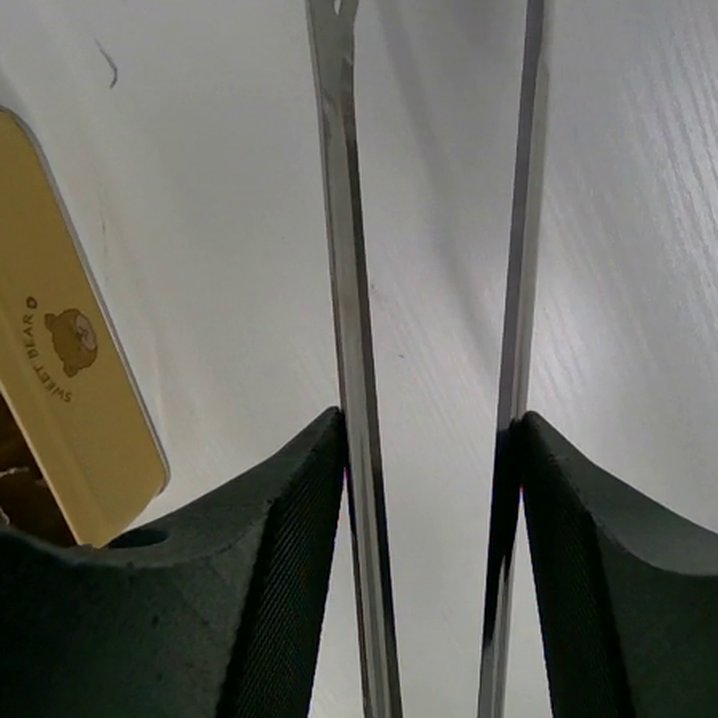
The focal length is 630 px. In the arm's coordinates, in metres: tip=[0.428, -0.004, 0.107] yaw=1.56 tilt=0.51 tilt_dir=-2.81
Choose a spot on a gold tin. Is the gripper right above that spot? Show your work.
Gold tin: pixel (10, 263)
Spot straight below the gripper: (481, 308)
Offset right in the picture: about -0.162 m
Offset up in the picture: about 0.018 m
Picture right, in the arm's axes = (cos(yaw), sin(yaw)) = (cos(1.56), sin(1.56)) = (0.011, 1.000)
Picture up, in the arm's axes = (-sin(yaw), cos(yaw)) = (-1.000, 0.011)
Move = offset right * picture right + offset up * picture up = -0.162 * (0.011, 1.000) + 0.018 * (-1.000, 0.011) = (-0.020, -0.162) m
Target = tip + move = (0.428, -0.004) + (-0.020, -0.162) = (0.408, -0.166) m
Distance to move = sqrt((-0.020)^2 + (-0.162)^2) = 0.163 m
Lined up (within 0.02 m)? 0.163 >= 0.02, so no
